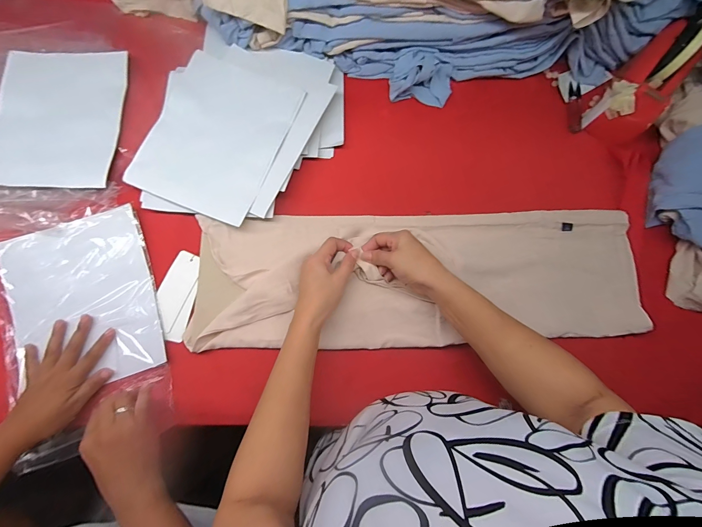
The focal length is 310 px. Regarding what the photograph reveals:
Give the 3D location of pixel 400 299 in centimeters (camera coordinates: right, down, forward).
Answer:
(7.0, 5.2, 44.2)

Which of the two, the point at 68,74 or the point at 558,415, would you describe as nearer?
the point at 558,415

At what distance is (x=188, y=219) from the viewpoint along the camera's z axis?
0.49 metres

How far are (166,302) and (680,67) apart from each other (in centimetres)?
83.8

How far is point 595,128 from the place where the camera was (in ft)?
1.65

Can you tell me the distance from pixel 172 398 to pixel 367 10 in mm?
647

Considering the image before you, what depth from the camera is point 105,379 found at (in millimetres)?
437

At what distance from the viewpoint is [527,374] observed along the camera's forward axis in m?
0.34

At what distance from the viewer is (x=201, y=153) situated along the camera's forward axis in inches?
19.47

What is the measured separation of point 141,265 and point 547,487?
546 mm

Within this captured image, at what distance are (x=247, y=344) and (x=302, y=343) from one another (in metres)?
0.12

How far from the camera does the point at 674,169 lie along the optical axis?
1.595 ft

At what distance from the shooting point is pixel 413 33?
50.0cm

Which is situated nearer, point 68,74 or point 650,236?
point 650,236

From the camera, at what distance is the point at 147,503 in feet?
1.13

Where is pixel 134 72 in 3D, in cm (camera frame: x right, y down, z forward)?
(-38.0, -33.4, 54.2)

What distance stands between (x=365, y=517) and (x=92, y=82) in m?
0.72

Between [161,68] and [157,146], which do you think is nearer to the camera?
[157,146]

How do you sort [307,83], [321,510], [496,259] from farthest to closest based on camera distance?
1. [307,83]
2. [496,259]
3. [321,510]

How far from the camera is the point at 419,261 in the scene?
0.39 metres

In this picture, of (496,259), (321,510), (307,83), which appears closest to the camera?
(321,510)

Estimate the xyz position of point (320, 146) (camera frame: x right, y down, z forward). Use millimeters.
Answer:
(-50, -192, 508)

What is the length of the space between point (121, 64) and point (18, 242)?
33.7 cm
